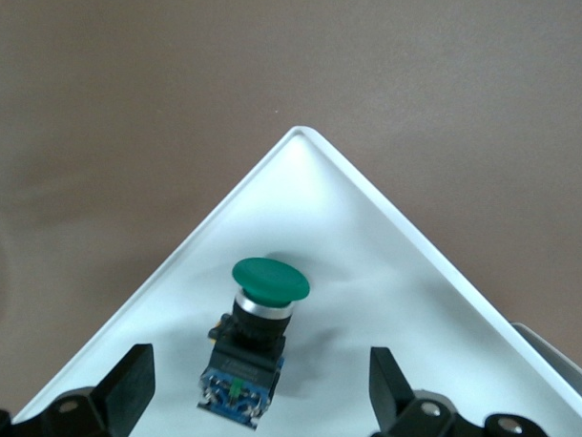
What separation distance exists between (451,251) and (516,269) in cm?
4.7

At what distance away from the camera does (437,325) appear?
0.227 m

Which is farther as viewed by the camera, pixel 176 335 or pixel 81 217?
pixel 81 217

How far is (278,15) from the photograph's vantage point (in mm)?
255

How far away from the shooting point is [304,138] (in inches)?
7.80

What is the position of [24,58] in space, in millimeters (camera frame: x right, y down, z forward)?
(-206, -123, 283)

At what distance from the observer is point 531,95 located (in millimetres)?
242

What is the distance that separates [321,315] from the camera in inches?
8.94

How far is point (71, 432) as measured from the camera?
9.5 centimetres

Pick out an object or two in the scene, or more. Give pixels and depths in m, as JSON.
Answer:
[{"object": "green-capped button", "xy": [254, 345], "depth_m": 0.195}, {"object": "drawer tray", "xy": [383, 268], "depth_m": 0.220}]

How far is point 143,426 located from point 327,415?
5.00 inches

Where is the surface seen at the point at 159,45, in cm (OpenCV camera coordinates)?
(-9.6, -12.6, 26.8)

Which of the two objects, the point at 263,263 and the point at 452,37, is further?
the point at 452,37

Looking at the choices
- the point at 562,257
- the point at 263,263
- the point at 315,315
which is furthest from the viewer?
the point at 562,257

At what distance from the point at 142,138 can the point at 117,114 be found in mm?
26

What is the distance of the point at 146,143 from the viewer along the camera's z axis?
280 millimetres

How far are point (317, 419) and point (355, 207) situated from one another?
147 mm

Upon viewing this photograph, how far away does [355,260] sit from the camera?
0.215 meters
